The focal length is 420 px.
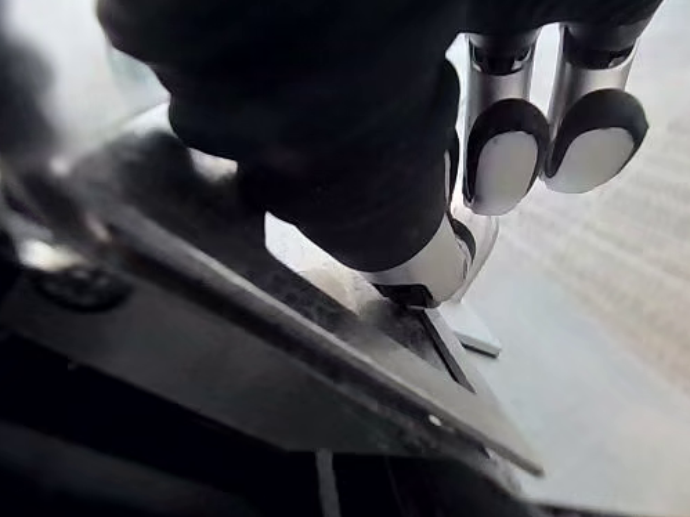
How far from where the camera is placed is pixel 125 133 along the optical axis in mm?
74

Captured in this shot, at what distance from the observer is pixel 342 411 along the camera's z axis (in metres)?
0.084

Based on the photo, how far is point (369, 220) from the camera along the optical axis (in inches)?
2.68

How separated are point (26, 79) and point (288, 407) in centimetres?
9.0

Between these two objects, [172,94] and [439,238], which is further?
[439,238]

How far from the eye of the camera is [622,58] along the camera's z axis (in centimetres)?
10.8

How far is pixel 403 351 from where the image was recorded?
0.080m

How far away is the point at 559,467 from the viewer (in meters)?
0.131

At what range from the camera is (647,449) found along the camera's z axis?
0.493 ft

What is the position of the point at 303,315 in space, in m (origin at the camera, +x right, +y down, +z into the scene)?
(-0.006, 0.009, 0.064)

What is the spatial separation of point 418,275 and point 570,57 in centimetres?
7.6

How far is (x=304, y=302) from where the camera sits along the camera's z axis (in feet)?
0.215

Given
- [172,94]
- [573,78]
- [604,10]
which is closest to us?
[172,94]

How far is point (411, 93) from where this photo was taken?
0.216 ft

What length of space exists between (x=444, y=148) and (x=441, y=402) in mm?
55

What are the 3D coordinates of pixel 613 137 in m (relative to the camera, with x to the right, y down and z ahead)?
(0.079, -0.036, 0.120)

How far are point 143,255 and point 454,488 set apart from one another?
0.060m

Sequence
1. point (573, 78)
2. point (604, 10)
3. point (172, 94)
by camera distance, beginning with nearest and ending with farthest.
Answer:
point (172, 94), point (604, 10), point (573, 78)

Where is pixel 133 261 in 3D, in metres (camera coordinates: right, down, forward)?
(-0.030, 0.001, 0.062)

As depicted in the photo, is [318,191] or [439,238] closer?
[318,191]

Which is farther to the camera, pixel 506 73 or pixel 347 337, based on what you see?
pixel 506 73

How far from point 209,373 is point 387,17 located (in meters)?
0.066

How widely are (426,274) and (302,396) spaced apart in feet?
0.132
